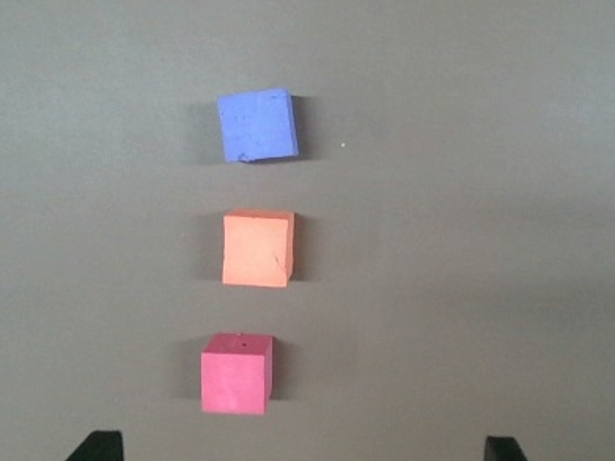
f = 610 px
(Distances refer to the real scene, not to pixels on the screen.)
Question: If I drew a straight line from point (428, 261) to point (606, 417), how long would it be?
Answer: 25.3 cm

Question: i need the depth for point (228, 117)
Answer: 54.4 cm

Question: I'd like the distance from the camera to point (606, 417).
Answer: 61.6 cm

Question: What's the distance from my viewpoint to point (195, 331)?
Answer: 63.4 cm

